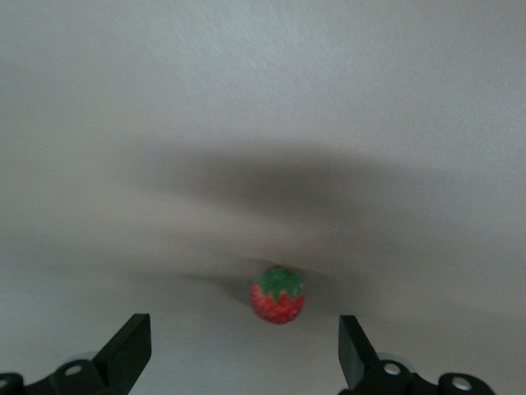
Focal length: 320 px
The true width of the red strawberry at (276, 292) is 3.0 centimeters.
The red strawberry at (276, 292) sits 18.2 centimeters from the camera.
